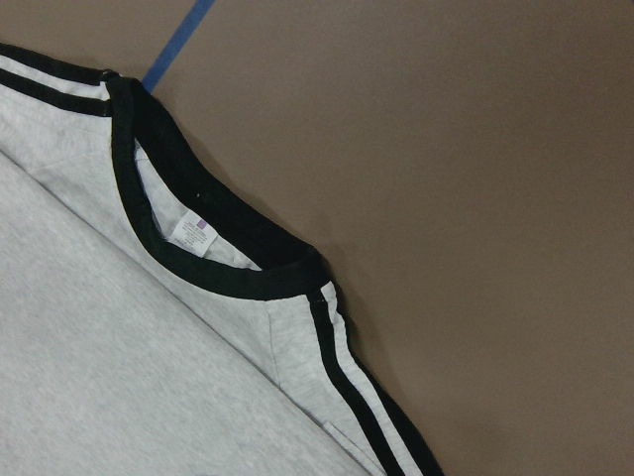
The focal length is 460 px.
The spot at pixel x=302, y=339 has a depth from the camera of 11 inches.
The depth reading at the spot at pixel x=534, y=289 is 10 inches.
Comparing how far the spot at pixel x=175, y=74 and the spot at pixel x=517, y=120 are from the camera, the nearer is the spot at pixel x=517, y=120.
